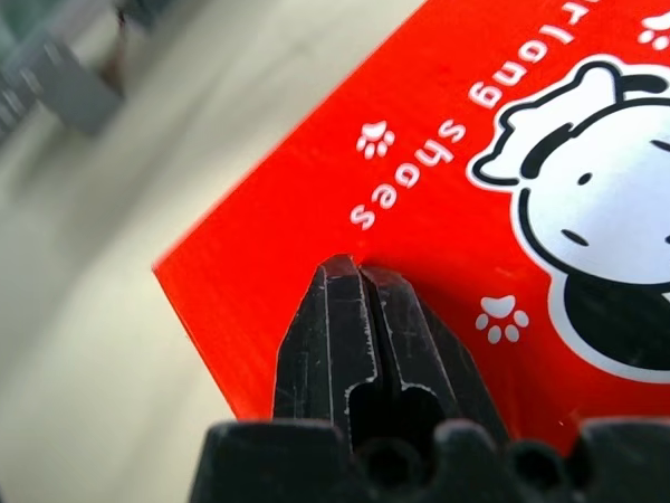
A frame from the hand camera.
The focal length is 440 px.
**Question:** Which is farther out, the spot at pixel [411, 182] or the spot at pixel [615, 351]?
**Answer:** The spot at pixel [411, 182].

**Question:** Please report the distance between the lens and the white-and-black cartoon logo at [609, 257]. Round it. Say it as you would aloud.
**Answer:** Nine centimetres.

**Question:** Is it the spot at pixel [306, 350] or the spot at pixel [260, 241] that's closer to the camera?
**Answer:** The spot at pixel [306, 350].

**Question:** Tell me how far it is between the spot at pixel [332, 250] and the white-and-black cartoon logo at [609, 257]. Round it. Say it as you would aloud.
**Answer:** Six centimetres.

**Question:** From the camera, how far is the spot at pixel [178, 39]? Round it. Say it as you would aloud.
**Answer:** Thirty-two centimetres.

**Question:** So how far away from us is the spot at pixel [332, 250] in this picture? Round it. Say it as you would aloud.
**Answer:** Twelve centimetres.

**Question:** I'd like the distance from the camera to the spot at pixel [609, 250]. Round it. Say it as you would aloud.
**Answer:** Ten centimetres.

